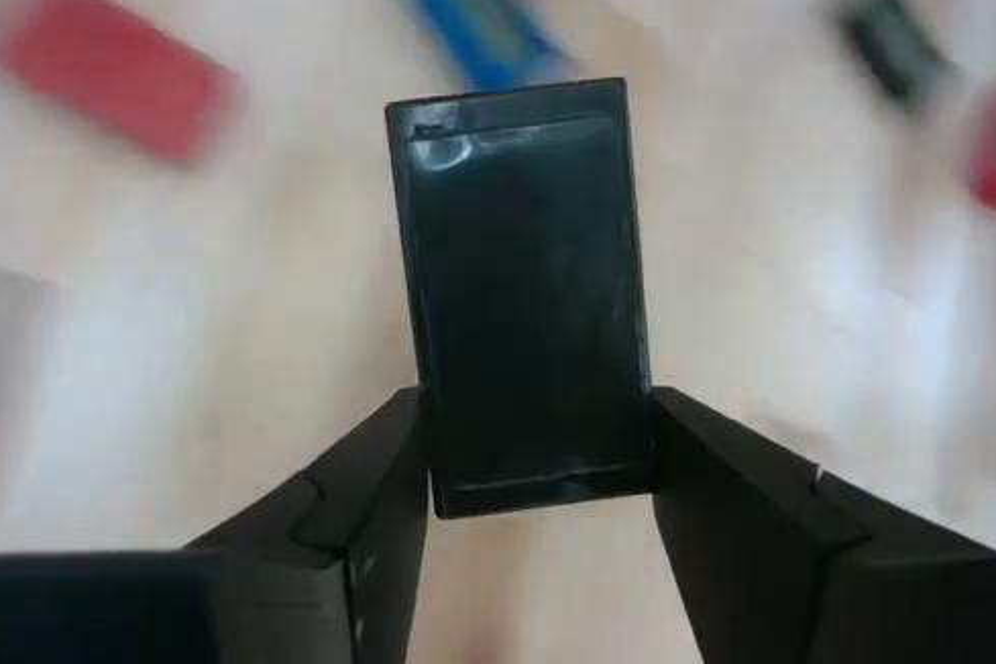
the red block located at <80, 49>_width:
3.5 cm
